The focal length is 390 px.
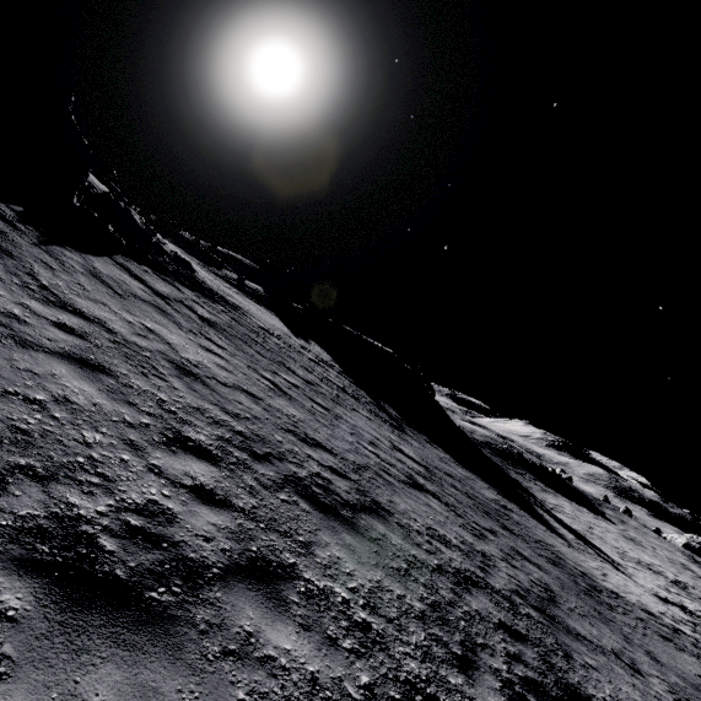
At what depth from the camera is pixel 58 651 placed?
2.40 m

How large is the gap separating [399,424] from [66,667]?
2018 centimetres

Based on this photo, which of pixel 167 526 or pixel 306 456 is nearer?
pixel 167 526

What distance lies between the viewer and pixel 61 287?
8144 millimetres

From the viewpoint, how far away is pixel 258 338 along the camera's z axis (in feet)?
58.7

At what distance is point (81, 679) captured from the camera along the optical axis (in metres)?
2.35

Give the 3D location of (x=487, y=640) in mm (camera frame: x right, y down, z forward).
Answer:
(2110, 4475, 6062)

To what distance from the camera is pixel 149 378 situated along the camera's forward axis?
6.85m

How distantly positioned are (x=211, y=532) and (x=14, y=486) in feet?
6.26

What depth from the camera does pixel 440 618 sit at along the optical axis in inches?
227

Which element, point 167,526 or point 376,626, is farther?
point 376,626

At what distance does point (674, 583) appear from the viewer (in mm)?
28851

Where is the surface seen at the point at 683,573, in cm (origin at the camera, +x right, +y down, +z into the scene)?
(3048, 2059, 3689)

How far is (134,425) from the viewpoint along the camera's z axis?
5241 mm

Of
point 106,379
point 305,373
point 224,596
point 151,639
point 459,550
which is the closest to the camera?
point 151,639

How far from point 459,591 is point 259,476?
419cm

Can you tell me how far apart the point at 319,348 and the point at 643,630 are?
80.8 feet

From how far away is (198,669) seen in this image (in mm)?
2859

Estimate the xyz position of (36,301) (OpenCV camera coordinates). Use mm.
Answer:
(-5587, -859, 6788)

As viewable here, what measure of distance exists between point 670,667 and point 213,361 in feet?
49.6

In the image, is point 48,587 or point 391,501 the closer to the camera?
point 48,587

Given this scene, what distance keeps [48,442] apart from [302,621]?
126 inches

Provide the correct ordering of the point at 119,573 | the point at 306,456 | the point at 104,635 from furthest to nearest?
the point at 306,456 > the point at 119,573 > the point at 104,635
